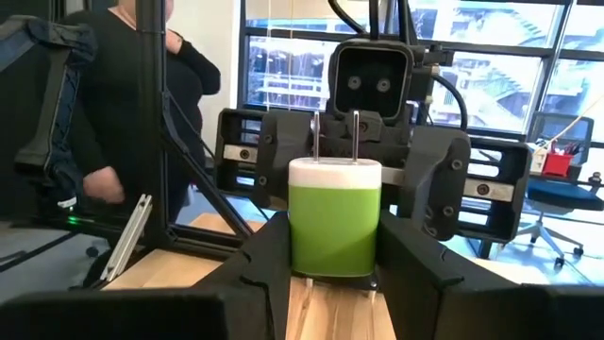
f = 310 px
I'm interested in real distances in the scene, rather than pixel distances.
1. How far does the point at 529,258 sit from the point at 521,250?
0.4 feet.
2. Measure the straight-line distance from the point at 567,34 to the point at 464,224.
12.7 feet.
3. the depth at the point at 192,273?
1.7 feet.
4. Tell me the distance between the point at 447,35 and the point at 481,79.
1.9 feet.
5. quick check: the point at 529,258 or the point at 447,35 closer to cam?
The point at 529,258.
6. What's the camera's distance to the point at 481,79?
10.2 feet.
